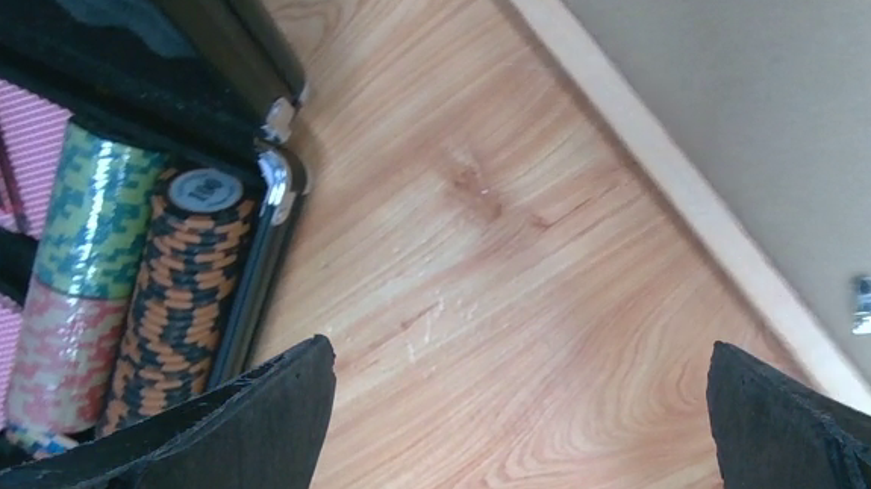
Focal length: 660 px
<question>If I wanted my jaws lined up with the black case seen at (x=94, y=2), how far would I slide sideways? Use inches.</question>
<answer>left by 5.9in</answer>
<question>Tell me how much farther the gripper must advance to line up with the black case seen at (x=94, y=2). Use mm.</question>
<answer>137mm</answer>
